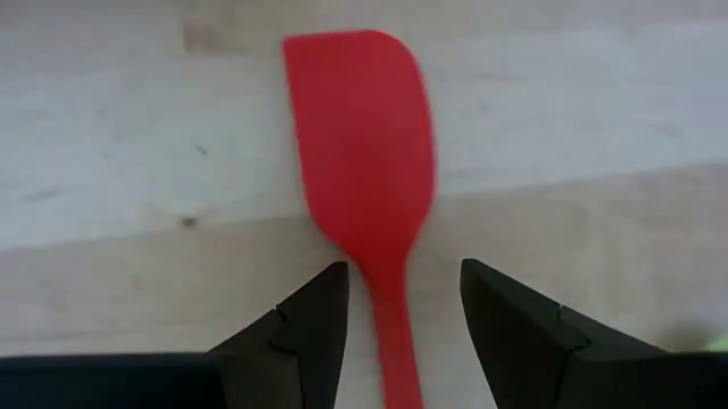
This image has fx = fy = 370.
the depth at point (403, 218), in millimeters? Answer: Roughly 107 mm
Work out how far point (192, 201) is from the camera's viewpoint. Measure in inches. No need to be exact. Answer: Roughly 4 in
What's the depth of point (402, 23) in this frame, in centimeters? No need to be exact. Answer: Roughly 10 cm
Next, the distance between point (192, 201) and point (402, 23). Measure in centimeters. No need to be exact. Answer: Roughly 8 cm
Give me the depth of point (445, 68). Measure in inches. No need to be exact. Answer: Roughly 4 in
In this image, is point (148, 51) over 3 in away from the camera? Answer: Yes
